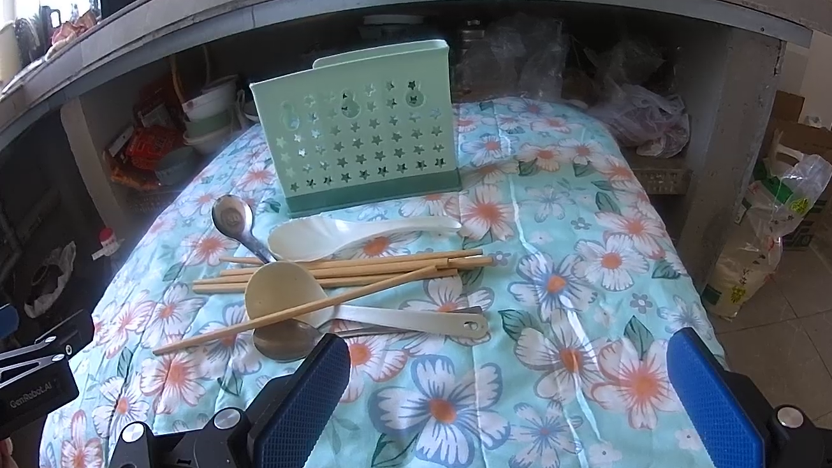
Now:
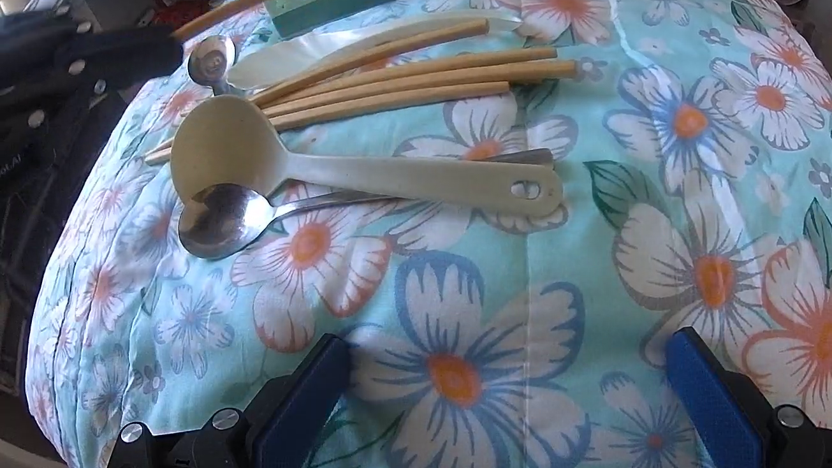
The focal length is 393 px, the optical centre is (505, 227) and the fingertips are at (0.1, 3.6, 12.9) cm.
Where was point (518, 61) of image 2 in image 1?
[460, 257]
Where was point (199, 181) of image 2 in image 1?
[264, 313]
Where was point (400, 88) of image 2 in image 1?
[396, 271]
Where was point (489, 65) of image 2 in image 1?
[445, 258]
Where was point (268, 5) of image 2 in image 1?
[282, 184]
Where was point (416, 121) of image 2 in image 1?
[409, 291]
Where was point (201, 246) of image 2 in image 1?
[277, 354]
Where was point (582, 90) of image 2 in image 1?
[496, 271]
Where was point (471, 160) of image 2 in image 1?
[441, 312]
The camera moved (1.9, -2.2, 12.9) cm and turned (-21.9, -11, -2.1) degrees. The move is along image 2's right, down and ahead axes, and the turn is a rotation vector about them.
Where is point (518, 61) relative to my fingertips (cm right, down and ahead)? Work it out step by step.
Match in image 1: (460, 257)
Lens distortion: too large to triangulate
Depth by eye ~ 14.7 cm
Right of the camera ~ 0.5 cm
Down from the camera ~ -6.6 cm
From the fingertips = (right, down, depth) - fingertips = (0.5, -6.6, 14.7) - (0.1, 3.6, 12.9) = (0.4, -10.2, 1.8) cm
Would closing now pinch that exact spot? no
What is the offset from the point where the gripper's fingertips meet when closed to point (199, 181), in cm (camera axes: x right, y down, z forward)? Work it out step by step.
Match in image 1: (264, 313)
Lens distortion: too large to triangulate
Depth by eye ~ 13.4 cm
Right of the camera ~ -13.6 cm
Down from the camera ~ -2.0 cm
From the fingertips = (right, down, depth) - fingertips = (-13.6, -2.0, 13.4) - (0.1, 3.6, 12.9) = (-13.7, -5.6, 0.5) cm
Would closing now pinch that exact spot? no
